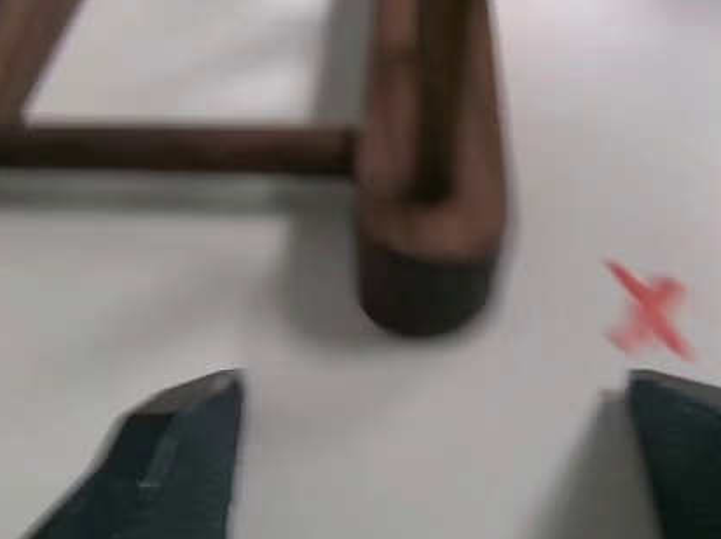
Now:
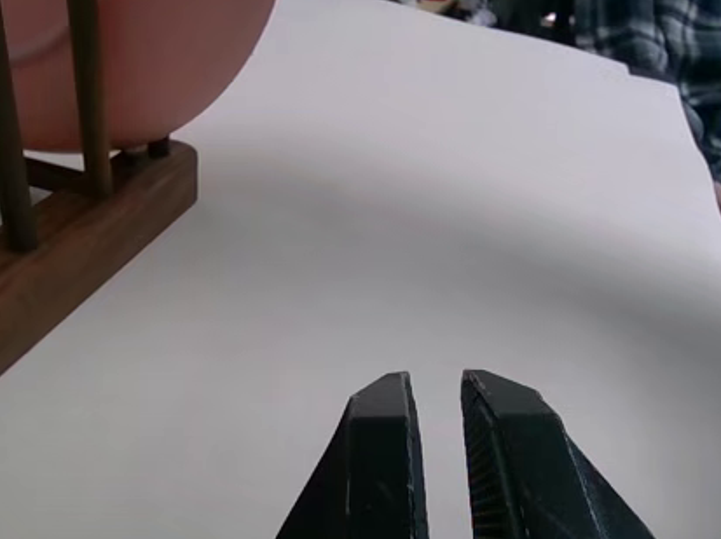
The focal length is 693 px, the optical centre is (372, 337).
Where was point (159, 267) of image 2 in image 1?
out of view
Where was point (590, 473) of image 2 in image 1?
on the gripper
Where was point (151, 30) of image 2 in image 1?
out of view
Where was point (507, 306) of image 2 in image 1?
out of view
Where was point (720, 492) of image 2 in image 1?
out of view
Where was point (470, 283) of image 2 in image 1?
out of view
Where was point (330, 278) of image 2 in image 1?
out of view
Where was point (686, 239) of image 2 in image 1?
out of view
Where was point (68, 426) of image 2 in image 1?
[314, 26]
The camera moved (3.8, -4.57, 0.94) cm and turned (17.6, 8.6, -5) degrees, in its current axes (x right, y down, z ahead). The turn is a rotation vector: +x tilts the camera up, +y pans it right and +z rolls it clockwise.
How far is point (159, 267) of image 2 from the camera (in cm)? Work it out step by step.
Match in image 1: out of view, so can't triangulate
Estimated depth ≈ 22.7 cm
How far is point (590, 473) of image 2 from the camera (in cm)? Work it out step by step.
Match in image 1: it moves with the camera, so can't triangulate
Estimated depth ≈ 7.3 cm
